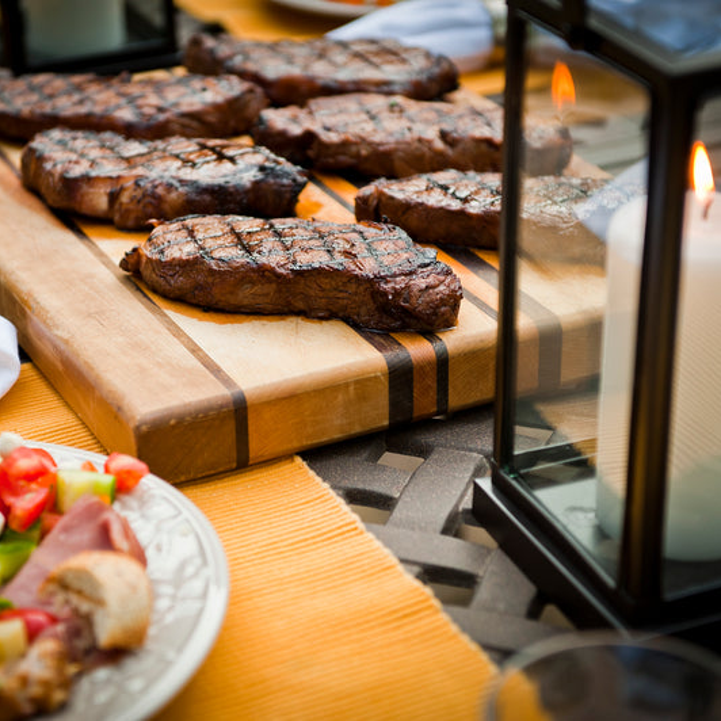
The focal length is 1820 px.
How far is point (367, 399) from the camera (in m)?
0.99
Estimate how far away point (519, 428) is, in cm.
89.0
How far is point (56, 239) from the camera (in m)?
1.16
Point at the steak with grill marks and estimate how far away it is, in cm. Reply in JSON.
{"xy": [300, 270], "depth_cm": 103.4}
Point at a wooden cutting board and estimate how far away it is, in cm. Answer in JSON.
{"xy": [212, 354], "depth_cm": 101.4}
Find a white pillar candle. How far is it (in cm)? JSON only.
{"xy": [702, 372], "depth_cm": 79.0}
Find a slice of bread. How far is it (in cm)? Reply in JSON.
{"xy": [105, 595], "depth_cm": 78.6}
